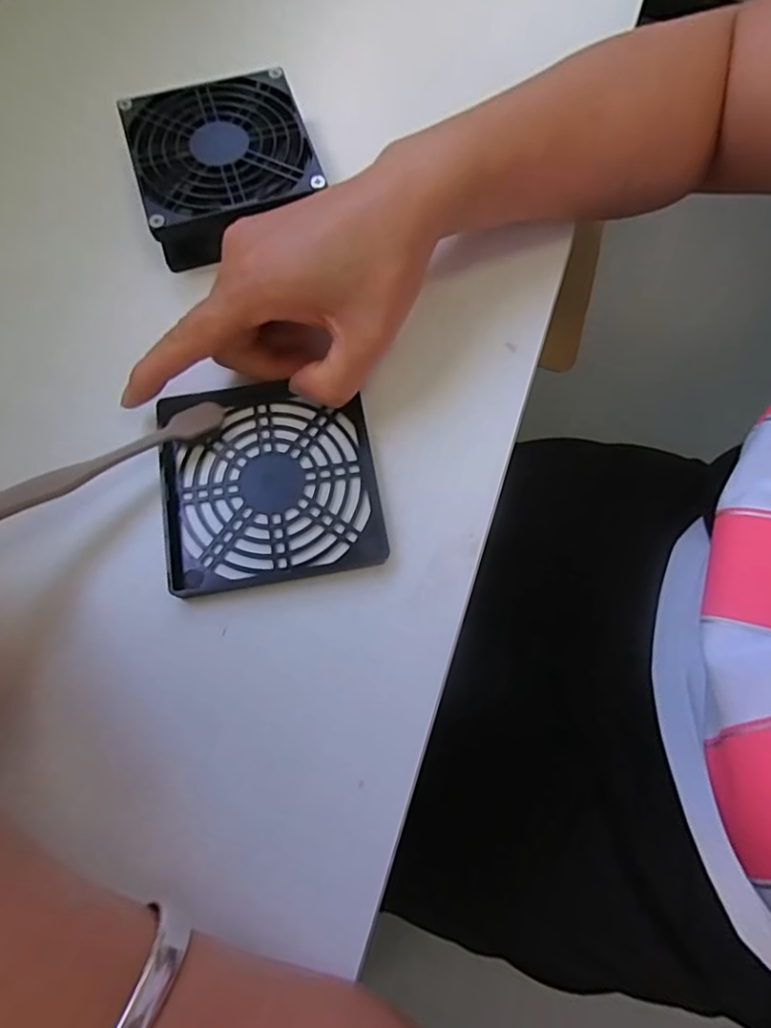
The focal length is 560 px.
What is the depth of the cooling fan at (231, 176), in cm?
30.0
